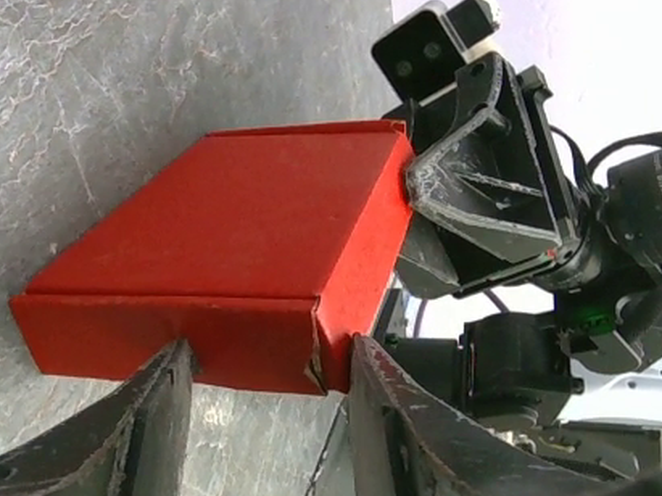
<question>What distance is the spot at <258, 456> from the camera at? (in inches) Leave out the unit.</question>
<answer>11.8</answer>
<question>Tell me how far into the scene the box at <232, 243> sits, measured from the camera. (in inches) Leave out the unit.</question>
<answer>6.5</answer>
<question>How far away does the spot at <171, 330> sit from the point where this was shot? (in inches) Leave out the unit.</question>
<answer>5.7</answer>
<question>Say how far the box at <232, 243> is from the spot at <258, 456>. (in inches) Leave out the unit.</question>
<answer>6.7</answer>
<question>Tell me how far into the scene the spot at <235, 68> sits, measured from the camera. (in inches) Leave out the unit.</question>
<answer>11.3</answer>
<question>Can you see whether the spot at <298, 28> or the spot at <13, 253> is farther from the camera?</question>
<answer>spot at <298, 28></answer>
